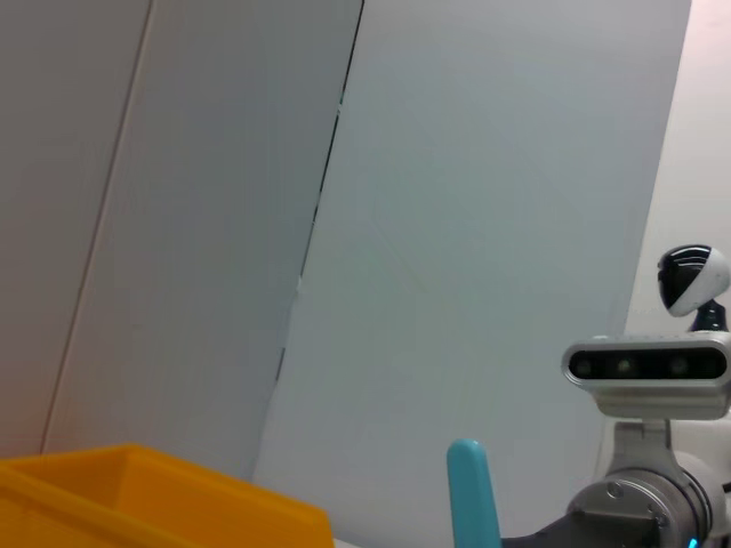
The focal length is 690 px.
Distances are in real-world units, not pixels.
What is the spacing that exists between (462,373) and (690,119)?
1549 mm

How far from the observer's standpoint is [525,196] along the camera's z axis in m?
0.834

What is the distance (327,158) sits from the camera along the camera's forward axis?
904mm

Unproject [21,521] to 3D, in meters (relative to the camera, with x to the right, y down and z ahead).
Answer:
(-0.211, 0.153, 0.439)

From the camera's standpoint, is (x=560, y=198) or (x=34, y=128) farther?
(x=560, y=198)

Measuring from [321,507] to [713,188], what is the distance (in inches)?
64.17

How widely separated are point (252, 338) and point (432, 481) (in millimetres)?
273

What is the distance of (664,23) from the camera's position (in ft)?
2.665

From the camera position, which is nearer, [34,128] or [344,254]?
[34,128]

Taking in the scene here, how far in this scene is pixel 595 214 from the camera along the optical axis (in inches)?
31.98

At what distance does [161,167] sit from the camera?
1.912ft

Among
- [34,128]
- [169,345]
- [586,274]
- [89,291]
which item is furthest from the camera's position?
[586,274]

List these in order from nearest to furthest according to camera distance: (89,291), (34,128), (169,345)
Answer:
(34,128) → (89,291) → (169,345)

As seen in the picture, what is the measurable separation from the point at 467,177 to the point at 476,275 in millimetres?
122

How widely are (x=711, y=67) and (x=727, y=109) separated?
0.481ft

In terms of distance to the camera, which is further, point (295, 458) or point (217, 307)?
point (295, 458)

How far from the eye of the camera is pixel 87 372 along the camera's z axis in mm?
548

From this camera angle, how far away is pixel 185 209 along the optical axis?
0.627m

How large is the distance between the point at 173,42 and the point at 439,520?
595 millimetres

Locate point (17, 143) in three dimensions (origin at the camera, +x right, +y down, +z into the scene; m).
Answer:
(-0.215, -0.084, 0.443)

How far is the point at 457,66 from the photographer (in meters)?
0.873

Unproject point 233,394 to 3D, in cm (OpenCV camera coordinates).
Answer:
(-14.1, 13.4, 79.0)

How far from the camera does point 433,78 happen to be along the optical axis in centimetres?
88.0
